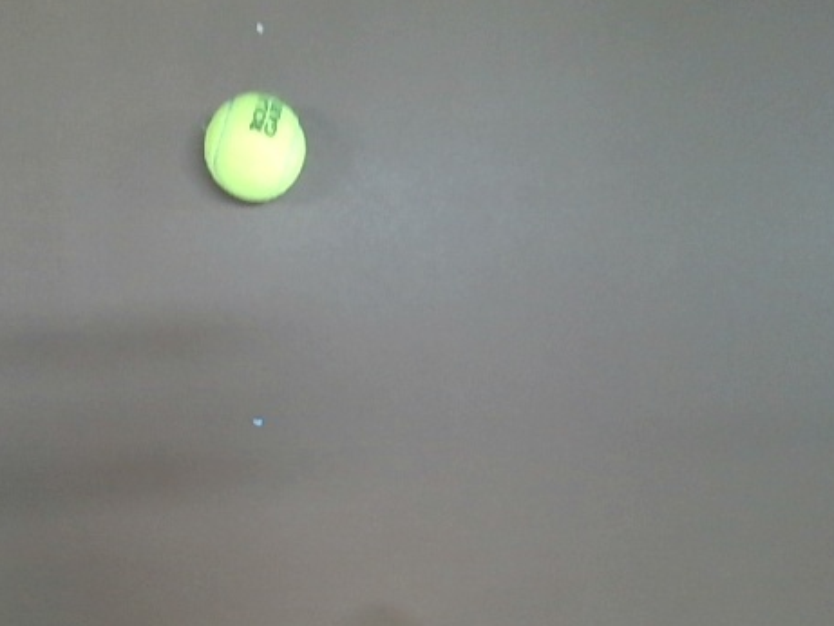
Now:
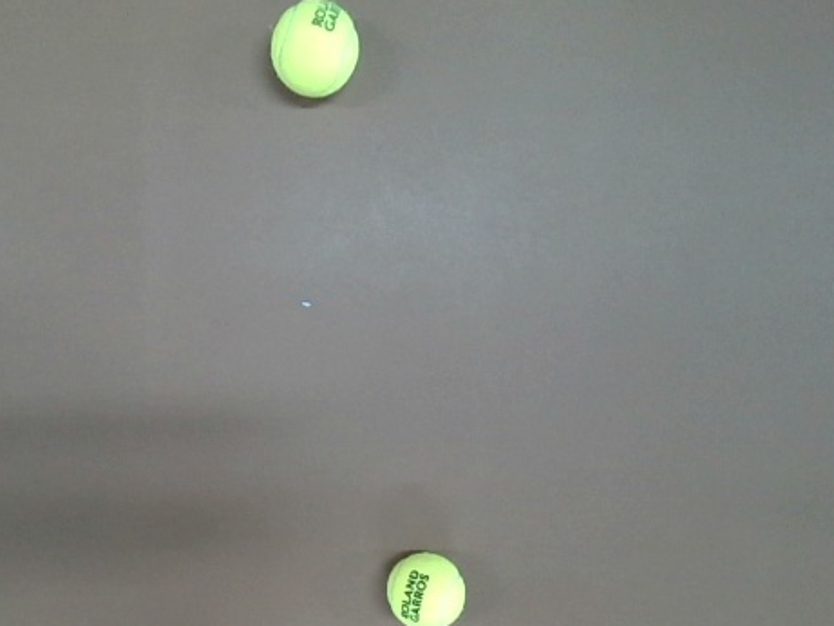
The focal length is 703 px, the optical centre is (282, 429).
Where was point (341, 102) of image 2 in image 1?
[286, 200]
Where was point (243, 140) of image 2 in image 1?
[178, 245]
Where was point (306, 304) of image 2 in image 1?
[258, 422]
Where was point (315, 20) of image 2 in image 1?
[254, 124]
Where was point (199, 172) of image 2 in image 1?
[130, 282]
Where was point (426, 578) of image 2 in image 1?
out of view
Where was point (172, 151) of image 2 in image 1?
[98, 259]
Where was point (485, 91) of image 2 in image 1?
[449, 184]
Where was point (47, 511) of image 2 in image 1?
out of view
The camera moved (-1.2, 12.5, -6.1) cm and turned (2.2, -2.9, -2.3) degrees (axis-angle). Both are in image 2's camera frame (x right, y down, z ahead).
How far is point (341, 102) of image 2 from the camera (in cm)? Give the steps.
Same point in image 1: (286, 200)
Lens distortion: small
Corrected for the turn = (286, 200) rotated by (-2.2, 2.9, 2.3) degrees = (330, 230)
Shift in y = 230 − 102 = 128 px
Pixels from centre = 230 − 429 = -199 px
Depth = (focal length × move down − pixels from centre × move ahead) ÷ shift = (703 × 12.5 − (-199) × (-6.1)) ÷ 128 = (8787.5 − 1213.9) ÷ 128 = 7573.6 ÷ 128 = 59.2 cm
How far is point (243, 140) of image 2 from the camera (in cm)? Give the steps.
Same point in image 1: (178, 245)
Lens distortion: small
Corrected for the turn = (178, 245) rotated by (-2.2, 2.9, 2.3) degrees = (222, 271)
Shift in y = 271 − 140 = 131 px
Pixels from centre = 271 − 429 = -158 px
Depth = (focal length × move down − pixels from centre × move ahead) ÷ shift = (703 × 12.5 − (-158) × (-6.1)) ÷ 131 = (8787.5 − 963.8) ÷ 131 = 7823.7 ÷ 131 = 59.7 cm
